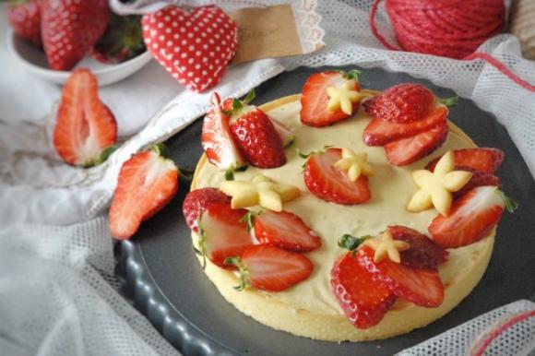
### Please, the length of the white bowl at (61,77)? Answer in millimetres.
97 mm

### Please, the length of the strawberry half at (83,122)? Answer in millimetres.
67 mm

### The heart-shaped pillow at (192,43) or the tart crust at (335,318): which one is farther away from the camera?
the heart-shaped pillow

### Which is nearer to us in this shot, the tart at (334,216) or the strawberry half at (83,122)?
the tart

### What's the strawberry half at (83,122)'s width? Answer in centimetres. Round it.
4 cm

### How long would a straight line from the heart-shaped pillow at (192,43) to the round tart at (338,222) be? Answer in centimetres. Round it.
19 cm

